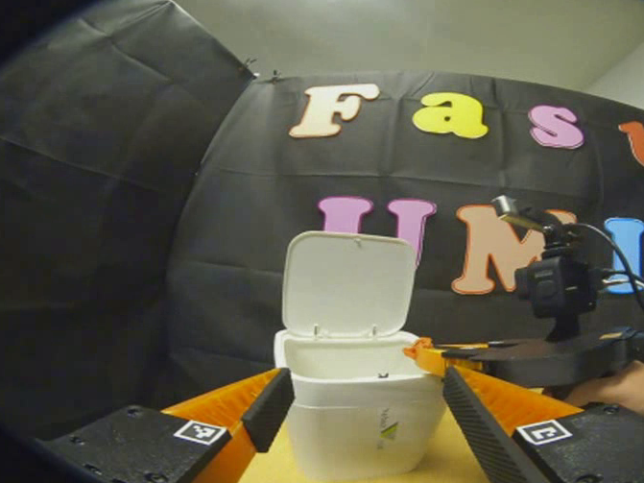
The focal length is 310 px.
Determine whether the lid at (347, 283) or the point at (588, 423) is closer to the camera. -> The point at (588, 423).
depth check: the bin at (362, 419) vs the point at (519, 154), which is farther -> The more distant is the point at (519, 154).
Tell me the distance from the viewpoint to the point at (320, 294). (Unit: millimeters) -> 427 mm, roughly.
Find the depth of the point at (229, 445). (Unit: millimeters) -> Somewhere near 76 mm.
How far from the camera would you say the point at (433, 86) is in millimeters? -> It's roughly 930 mm from the lens.
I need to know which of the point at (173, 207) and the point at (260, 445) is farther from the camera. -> It's the point at (173, 207).
